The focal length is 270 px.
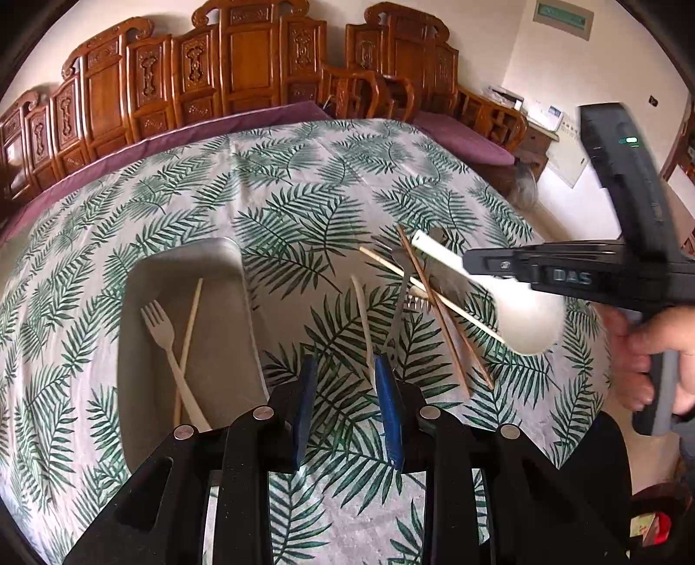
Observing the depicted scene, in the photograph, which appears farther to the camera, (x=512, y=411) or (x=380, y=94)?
(x=380, y=94)

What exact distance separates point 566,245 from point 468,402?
0.538 feet

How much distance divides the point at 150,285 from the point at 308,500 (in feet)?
0.80

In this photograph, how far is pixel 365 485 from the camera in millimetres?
172

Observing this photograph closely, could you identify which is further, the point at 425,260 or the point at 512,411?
the point at 425,260

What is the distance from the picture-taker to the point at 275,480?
0.17 m

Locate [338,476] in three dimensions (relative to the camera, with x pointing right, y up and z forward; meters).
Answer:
(-0.007, -0.141, 0.174)

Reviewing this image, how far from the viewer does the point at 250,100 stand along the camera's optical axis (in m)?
0.90

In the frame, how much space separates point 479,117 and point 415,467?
1.58 meters

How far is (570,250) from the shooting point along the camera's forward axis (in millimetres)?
141

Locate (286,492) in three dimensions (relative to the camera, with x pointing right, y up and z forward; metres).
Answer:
(-0.046, -0.151, 0.161)

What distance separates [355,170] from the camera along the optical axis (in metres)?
0.43

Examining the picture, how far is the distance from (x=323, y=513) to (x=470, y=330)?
0.23m

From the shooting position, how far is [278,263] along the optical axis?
290mm

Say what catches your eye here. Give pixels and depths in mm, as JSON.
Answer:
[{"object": "grey tray", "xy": [187, 261], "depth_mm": 232}, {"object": "pale chopstick", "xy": [186, 338], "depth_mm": 219}, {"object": "metal fork", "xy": [400, 313], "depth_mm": 269}]

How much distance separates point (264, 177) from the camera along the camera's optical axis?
0.39 metres

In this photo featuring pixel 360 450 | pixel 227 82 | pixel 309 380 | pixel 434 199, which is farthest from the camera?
pixel 227 82

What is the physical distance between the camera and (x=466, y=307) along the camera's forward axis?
285 mm
